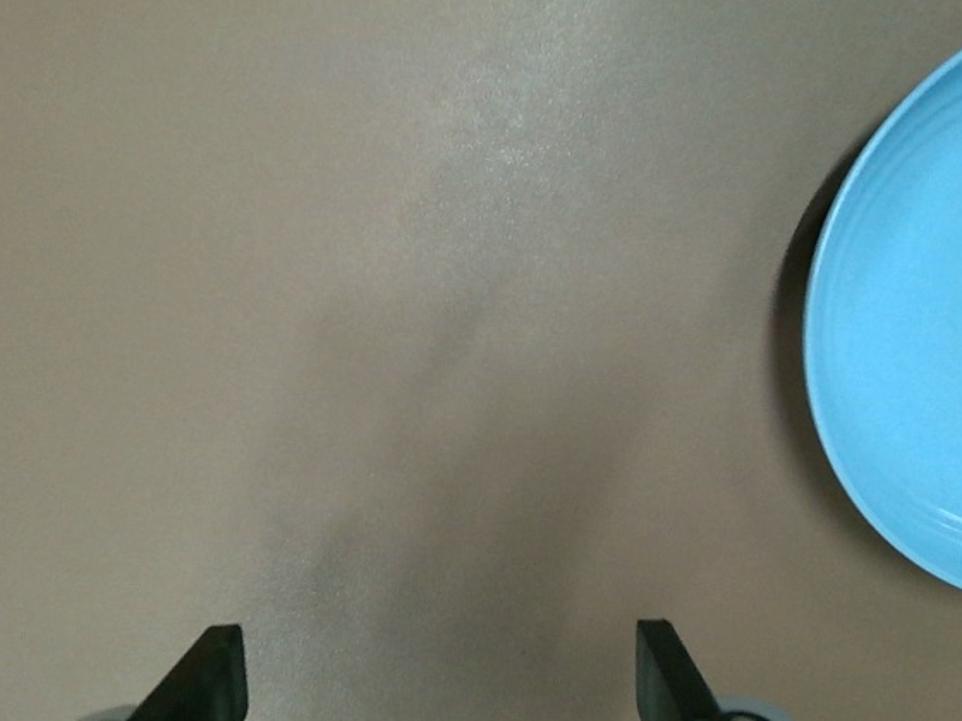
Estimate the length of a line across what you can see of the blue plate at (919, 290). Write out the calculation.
Real size ≈ 15.2 cm
Edges: (918, 86), (918, 563)
Size in pixels = 563 - 86 = 477 px
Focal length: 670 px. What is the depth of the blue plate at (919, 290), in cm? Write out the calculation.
Depth = focal length · real size / size in pixels = 670 · 15.2 / 477 = 21.4 cm
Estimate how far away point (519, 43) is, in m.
0.223
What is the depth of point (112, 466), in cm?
24.5
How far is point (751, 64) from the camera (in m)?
0.223
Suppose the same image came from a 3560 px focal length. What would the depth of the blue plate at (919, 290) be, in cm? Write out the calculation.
Depth = focal length · real size / size in pixels = 3560 · 15.2 / 477 = 113.4 cm
